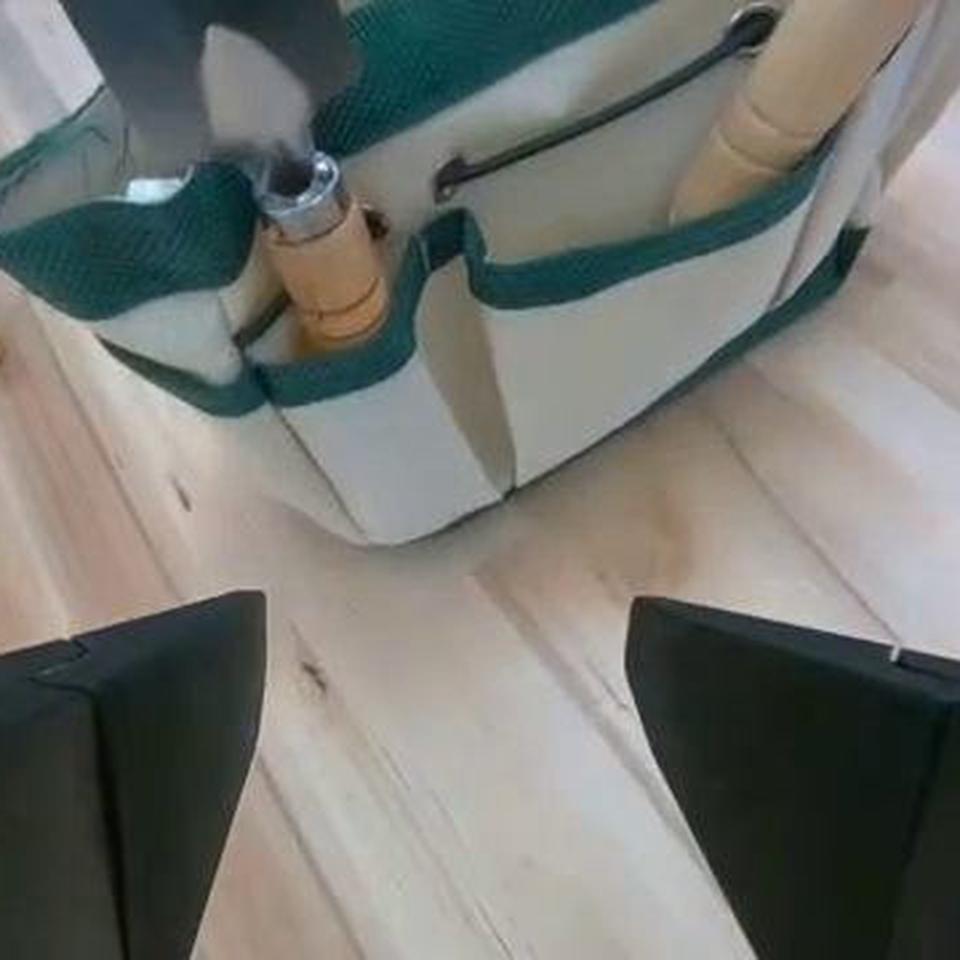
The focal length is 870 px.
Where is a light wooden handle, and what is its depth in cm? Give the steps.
Position in the image: (785, 78)
Endpoints: (749, 74), (827, 130)
Size in pixels = sqrt((827 - 749)^2 + (130 - 74)^2) = 96 px
Physical size: about 1.8 cm
Depth = focal length * physical size / size in pixels = 870 * 1.8 / 96 = 16.3 cm
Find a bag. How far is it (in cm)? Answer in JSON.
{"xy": [518, 124], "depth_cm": 16.5}
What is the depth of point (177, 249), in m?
0.150
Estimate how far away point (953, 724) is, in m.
0.061
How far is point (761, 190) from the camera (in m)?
0.172
